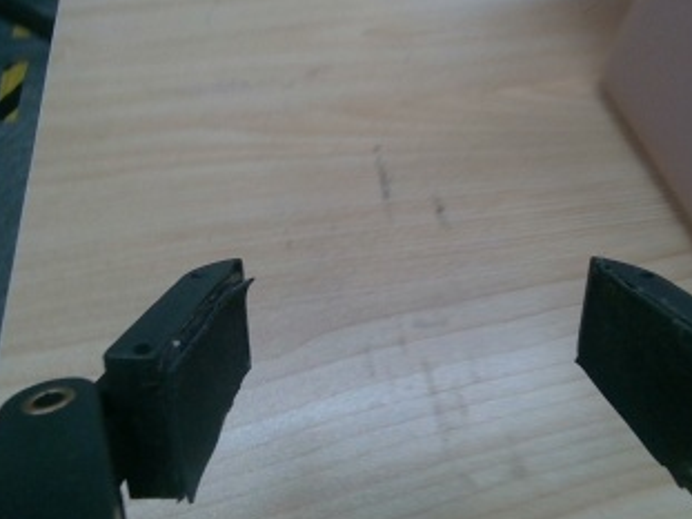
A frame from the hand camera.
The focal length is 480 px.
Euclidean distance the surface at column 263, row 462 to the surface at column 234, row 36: 20.7 centimeters.
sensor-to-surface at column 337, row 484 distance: 14.8 centimeters.
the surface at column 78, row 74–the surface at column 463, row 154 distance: 18.9 centimeters.
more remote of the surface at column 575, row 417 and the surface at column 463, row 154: The surface at column 463, row 154.
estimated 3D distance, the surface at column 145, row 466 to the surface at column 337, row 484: 9.1 centimeters.
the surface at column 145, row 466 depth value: 7.0 centimeters.
